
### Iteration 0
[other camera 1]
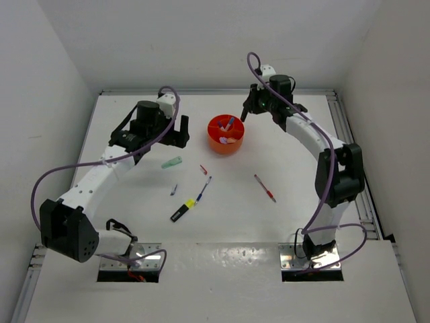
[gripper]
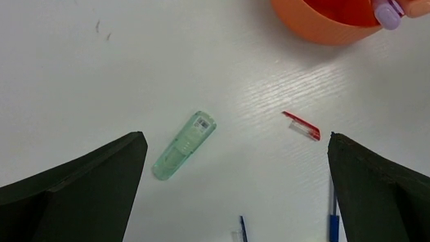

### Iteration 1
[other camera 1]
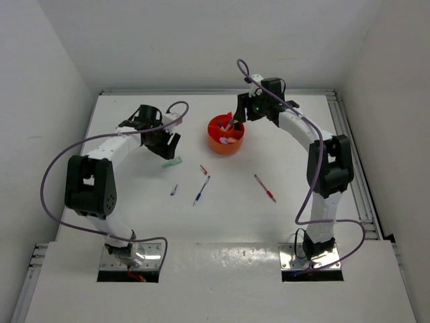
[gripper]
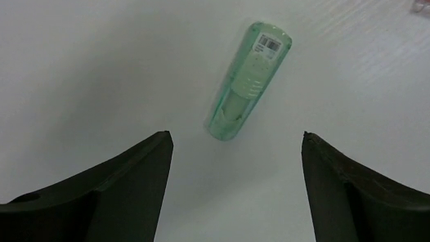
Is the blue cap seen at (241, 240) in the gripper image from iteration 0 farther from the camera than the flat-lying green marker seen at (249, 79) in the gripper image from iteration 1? Yes
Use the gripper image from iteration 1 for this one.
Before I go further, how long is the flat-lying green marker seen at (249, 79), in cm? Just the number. 8.4
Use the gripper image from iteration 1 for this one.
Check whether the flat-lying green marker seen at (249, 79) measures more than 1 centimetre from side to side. Yes
